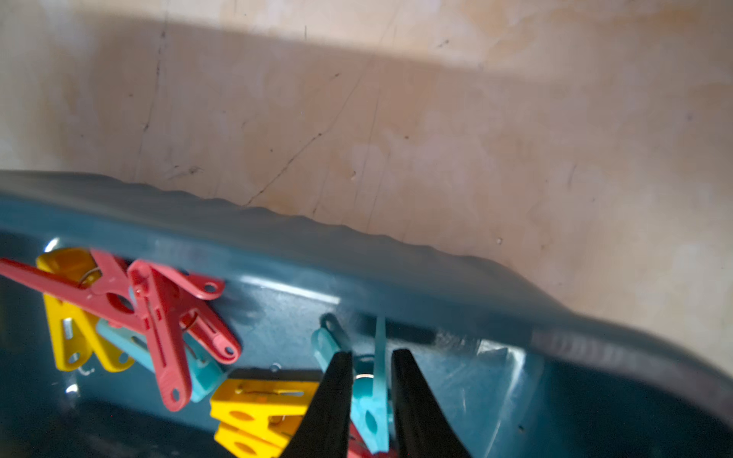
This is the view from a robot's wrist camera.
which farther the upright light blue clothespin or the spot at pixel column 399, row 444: upright light blue clothespin
